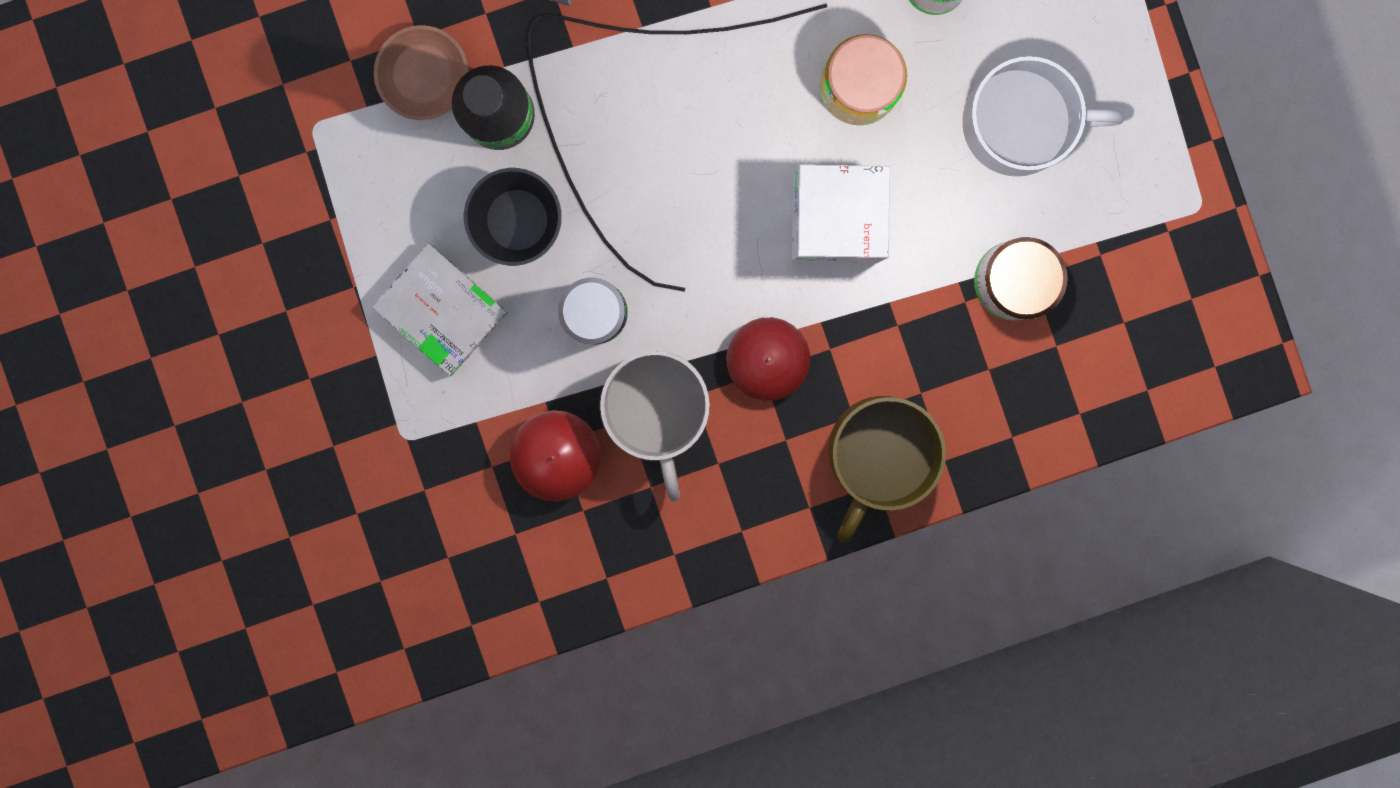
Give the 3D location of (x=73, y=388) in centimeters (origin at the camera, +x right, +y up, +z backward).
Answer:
(-52.2, 0.5, -302.1)

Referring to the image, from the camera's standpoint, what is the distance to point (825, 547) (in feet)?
9.920

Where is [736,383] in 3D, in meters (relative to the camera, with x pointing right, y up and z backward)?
(0.030, 0.009, -2.980)

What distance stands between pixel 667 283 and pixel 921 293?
0.695 feet

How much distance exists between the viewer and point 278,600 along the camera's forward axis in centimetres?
302.4

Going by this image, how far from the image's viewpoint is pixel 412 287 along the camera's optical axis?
2.991m

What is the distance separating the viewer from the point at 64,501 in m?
3.023

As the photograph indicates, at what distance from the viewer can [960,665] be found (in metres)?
3.690

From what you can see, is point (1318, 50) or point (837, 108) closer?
point (837, 108)

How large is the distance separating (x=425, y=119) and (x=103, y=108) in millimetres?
270

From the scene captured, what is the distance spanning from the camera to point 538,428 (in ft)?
9.718

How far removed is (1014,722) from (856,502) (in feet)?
0.874

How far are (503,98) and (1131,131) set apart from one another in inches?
21.69

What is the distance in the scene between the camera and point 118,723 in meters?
3.025

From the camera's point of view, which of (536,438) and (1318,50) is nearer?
(536,438)

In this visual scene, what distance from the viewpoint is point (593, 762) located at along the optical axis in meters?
3.711
